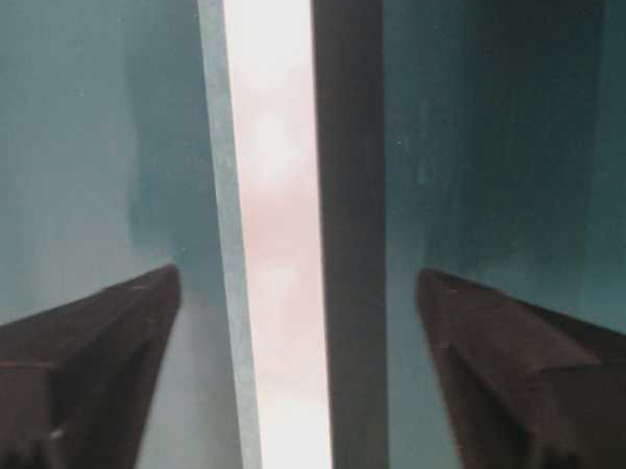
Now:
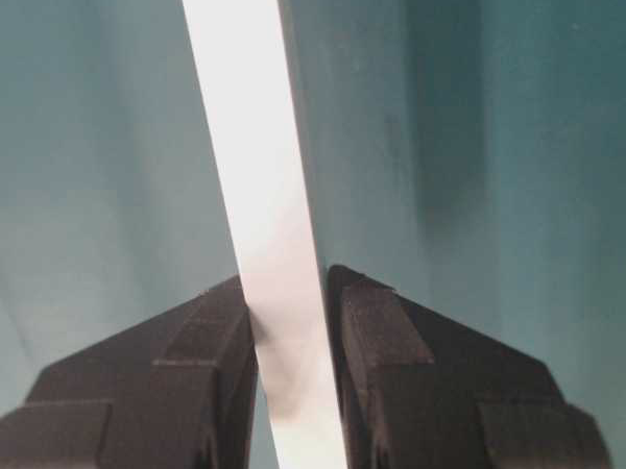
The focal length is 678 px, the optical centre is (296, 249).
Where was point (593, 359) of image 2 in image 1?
out of view
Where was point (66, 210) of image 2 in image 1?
out of view
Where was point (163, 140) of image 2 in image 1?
[74, 263]
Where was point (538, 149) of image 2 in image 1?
out of view
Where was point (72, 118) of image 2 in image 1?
out of view
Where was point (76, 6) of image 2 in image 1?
out of view
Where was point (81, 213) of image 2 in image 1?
out of view
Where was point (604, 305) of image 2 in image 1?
out of view
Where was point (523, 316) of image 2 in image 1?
out of view
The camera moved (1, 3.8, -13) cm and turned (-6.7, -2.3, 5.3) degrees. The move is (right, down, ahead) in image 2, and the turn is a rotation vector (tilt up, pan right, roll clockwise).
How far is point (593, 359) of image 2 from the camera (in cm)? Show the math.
In image 1: out of view, so can't triangulate
Depth ≈ 33.6 cm
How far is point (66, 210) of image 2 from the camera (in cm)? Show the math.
In image 1: out of view, so can't triangulate
Depth ≈ 32.5 cm
